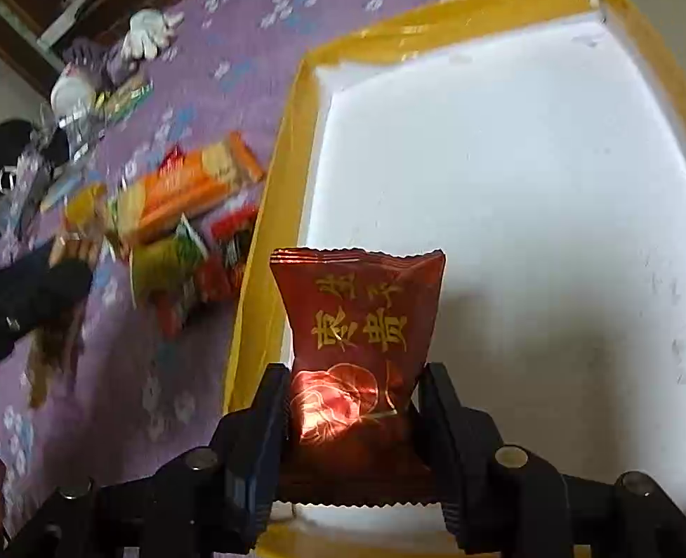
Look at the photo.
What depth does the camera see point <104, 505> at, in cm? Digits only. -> 6.6
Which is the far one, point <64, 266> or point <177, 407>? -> point <177, 407>
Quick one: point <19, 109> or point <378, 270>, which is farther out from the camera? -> point <19, 109>
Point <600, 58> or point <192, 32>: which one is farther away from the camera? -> point <192, 32>
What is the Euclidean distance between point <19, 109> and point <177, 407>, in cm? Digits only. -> 194.0
